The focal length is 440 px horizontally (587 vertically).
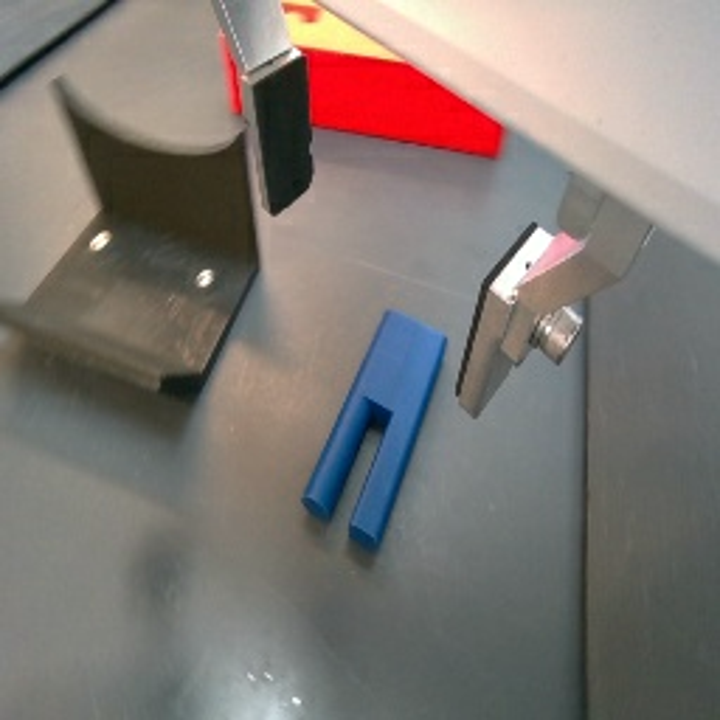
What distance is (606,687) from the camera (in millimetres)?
169

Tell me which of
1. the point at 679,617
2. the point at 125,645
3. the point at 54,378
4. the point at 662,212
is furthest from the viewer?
the point at 54,378

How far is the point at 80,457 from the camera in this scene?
0.729ft

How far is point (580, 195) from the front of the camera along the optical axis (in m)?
0.089

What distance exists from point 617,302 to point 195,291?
255 millimetres

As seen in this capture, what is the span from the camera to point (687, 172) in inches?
2.15

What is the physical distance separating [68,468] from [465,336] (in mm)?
224

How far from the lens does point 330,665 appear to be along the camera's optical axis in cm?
18.2

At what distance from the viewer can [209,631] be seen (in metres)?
0.186

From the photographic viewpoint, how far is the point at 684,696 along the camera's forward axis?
0.497 ft

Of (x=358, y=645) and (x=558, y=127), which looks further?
(x=358, y=645)

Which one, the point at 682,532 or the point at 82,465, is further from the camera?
the point at 82,465

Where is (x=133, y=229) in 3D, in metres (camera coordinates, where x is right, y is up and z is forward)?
(-0.146, 0.066, 0.292)

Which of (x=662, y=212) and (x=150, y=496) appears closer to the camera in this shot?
(x=662, y=212)

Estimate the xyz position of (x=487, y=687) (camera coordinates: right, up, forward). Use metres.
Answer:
(0.057, -0.102, 0.180)

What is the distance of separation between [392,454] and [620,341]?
0.141m

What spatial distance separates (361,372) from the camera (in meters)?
0.236

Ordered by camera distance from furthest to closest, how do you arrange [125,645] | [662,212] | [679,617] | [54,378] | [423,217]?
[423,217]
[54,378]
[125,645]
[679,617]
[662,212]

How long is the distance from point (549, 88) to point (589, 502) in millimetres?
190

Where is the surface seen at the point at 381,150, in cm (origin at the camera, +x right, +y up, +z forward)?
(2.4, 13.0, 36.1)

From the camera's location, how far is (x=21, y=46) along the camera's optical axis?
395 mm

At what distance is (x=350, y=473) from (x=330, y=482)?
20 millimetres

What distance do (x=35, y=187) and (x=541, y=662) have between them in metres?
0.394
